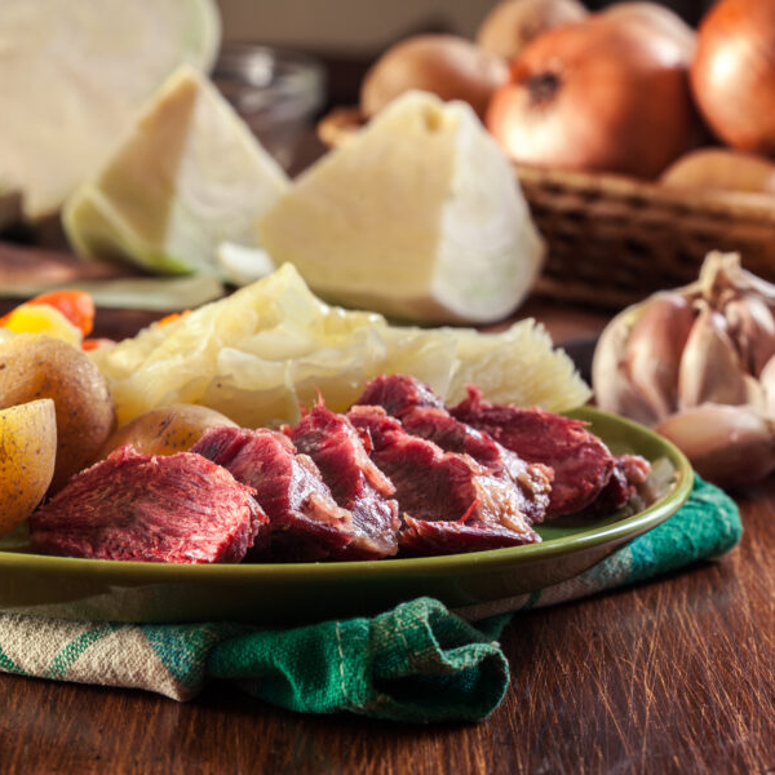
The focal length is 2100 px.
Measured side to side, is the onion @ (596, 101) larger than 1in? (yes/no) Yes
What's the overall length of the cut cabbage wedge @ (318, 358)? 5.6in
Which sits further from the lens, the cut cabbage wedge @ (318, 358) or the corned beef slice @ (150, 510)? The cut cabbage wedge
